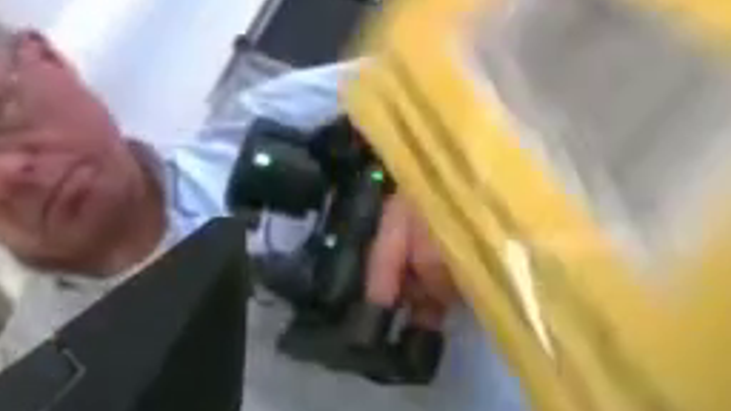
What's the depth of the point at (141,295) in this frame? 0.083 m.
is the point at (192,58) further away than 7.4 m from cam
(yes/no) No.
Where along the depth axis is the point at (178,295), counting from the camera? 0.083 m.
